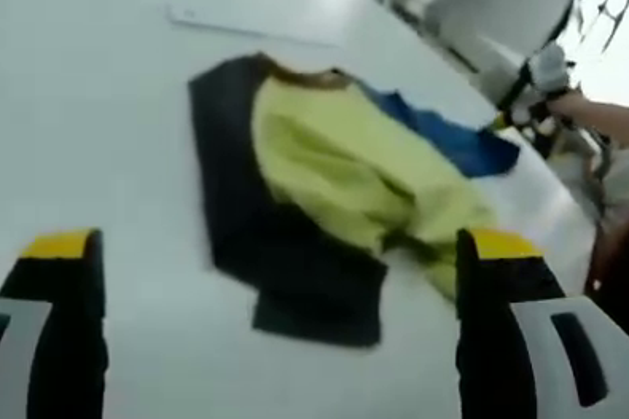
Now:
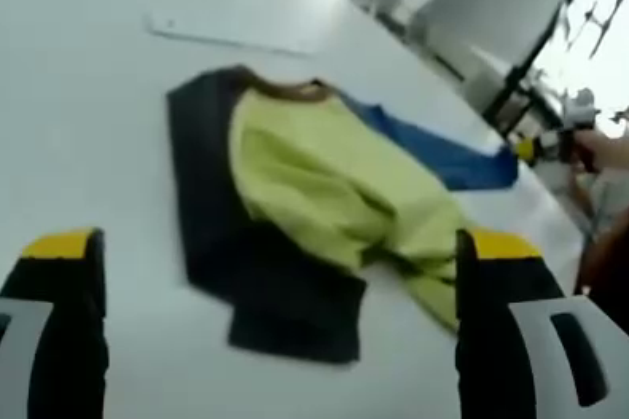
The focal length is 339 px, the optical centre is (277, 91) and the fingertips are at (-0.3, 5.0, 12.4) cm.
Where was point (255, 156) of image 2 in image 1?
[278, 142]
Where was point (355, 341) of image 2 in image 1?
[377, 325]
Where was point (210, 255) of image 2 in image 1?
[234, 239]
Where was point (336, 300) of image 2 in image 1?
[359, 283]
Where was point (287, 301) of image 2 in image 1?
[311, 285]
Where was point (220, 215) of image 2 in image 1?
[245, 200]
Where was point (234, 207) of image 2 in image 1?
[259, 192]
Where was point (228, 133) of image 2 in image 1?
[251, 119]
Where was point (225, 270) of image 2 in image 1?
[249, 254]
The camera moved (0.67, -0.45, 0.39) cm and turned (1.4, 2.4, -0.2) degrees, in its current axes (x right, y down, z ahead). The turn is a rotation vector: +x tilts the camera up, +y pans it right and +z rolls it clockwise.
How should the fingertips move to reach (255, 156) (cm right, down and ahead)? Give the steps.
Match in image 1: (278, 142)
Lens distortion: small
Corrected for the turn = (278, 142) rotated by (-1.4, -2.4, 0.2) degrees = (264, 151)
Disparity in x = 264 - 255 = 9 px, too small to triangulate
Estimated depth ≈ 27.5 cm
Right of the camera = (x - centre x) * depth / focal length = (255 - 277) * 27.5 / 339 = -1.8 cm
Down from the camera = (y - centre y) * depth / focal length = (156 - 91) * 27.5 / 339 = 5.3 cm
From the fingertips = (right, down, depth) - fingertips = (-1.8, 5.3, 27.5) - (-0.3, 5.0, 12.4) = (-1.5, 0.3, 15.1) cm
Is that point where the fingertips would close? no
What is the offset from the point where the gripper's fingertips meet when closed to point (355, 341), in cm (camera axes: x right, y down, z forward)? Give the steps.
Match in image 1: (377, 325)
Lens distortion: too large to triangulate
Estimated depth ≈ 17.4 cm
Right of the camera ≈ 5.2 cm
Down from the camera ≈ 16.6 cm
From the fingertips = (right, down, depth) - fingertips = (5.2, 16.6, 17.4) - (-0.3, 5.0, 12.4) = (5.5, 11.6, 5.0) cm
Is that point where the fingertips would close? no
